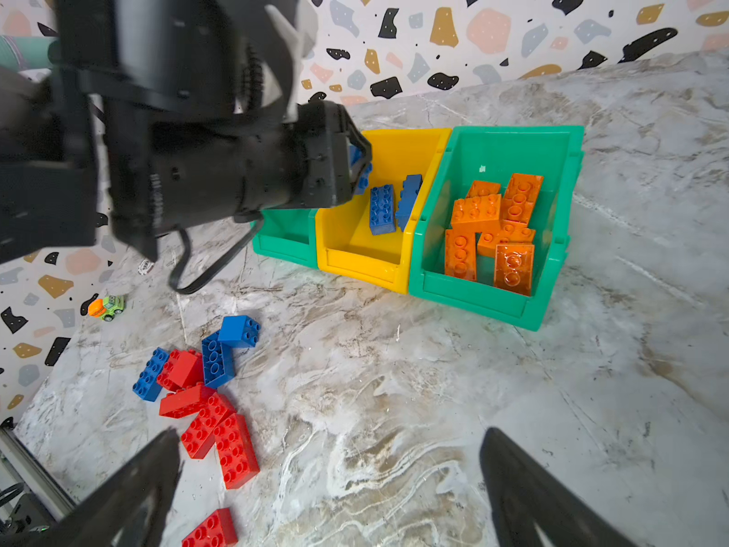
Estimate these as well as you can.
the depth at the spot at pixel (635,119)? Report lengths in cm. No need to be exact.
about 39cm
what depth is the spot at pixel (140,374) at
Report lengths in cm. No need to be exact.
about 41cm
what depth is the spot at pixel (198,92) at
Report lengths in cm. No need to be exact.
about 12cm
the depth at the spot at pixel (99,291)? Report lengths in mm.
about 620mm
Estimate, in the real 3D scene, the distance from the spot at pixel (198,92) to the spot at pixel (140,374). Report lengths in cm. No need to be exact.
about 44cm
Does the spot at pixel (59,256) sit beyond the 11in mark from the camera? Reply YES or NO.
YES
